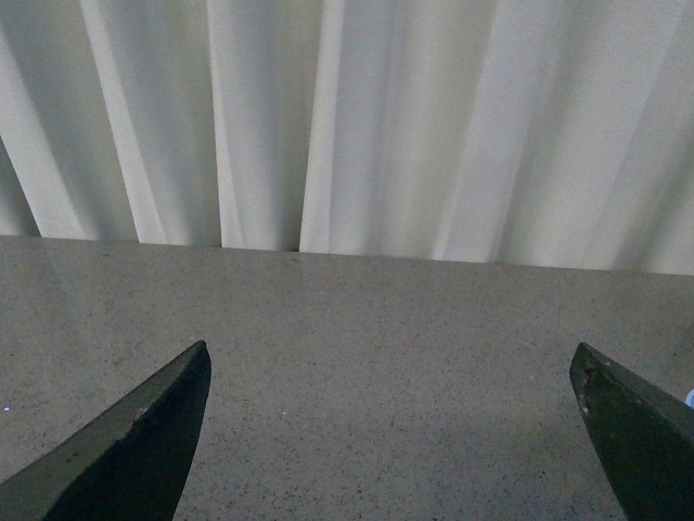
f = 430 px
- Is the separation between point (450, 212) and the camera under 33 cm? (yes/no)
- No.
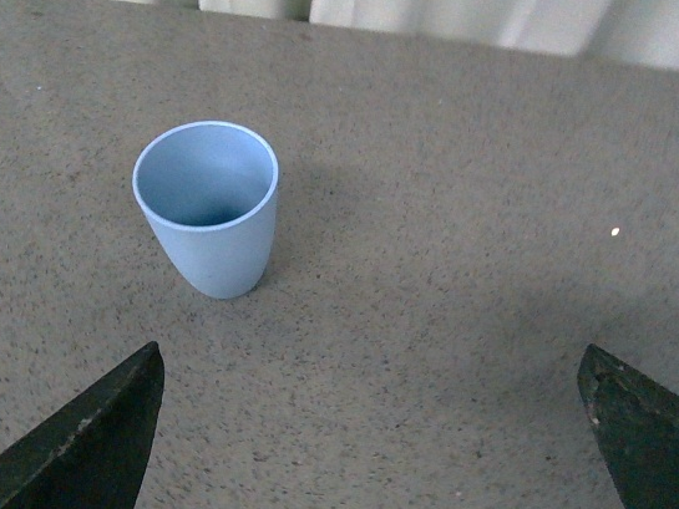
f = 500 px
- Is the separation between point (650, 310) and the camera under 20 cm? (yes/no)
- No.
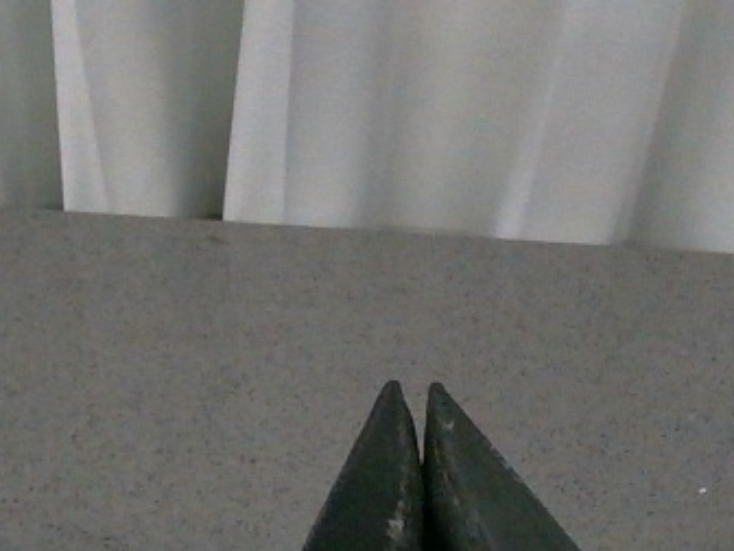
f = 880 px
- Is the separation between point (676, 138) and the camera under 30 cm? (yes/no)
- No.
